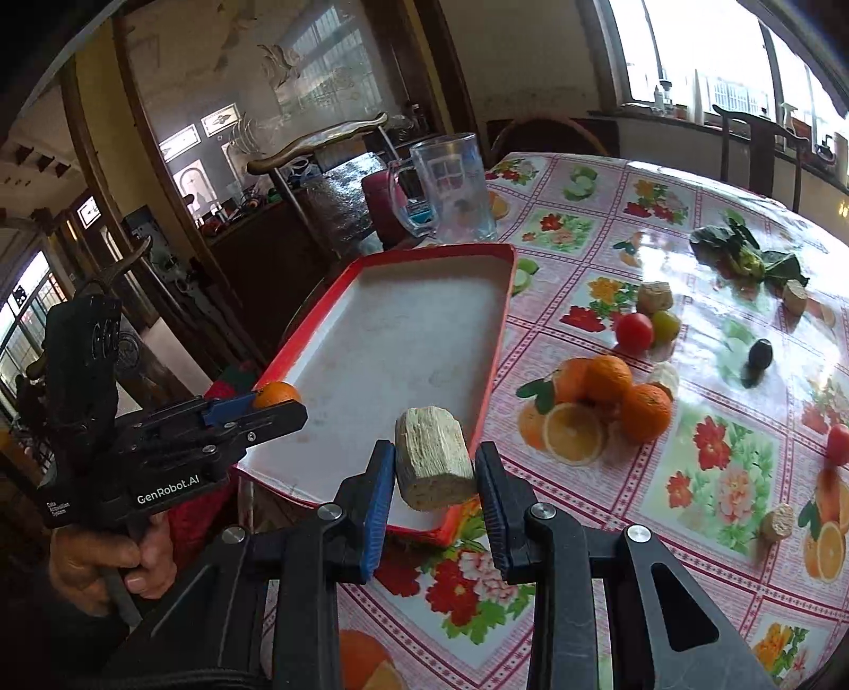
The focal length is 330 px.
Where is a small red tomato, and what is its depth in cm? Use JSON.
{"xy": [635, 331], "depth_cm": 21.3}
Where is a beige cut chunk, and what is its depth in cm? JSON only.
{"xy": [434, 470], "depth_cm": 10.4}
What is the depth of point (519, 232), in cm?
40.8
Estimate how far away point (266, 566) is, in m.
0.060
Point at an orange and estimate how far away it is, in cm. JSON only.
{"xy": [647, 408], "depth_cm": 16.3}
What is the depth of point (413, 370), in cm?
27.5
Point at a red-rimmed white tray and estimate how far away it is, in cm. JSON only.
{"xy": [408, 329], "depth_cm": 31.6}
